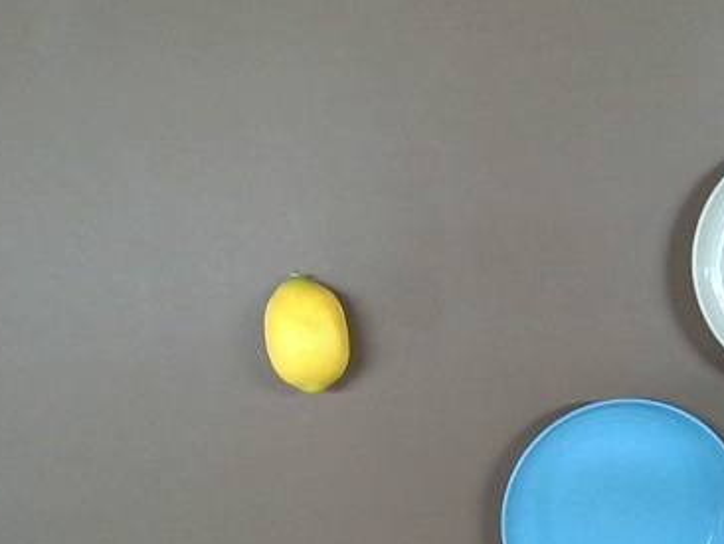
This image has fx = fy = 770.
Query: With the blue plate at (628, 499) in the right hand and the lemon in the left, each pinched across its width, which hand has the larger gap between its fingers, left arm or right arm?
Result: right arm
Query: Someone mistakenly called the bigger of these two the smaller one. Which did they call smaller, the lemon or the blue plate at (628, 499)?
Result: the blue plate
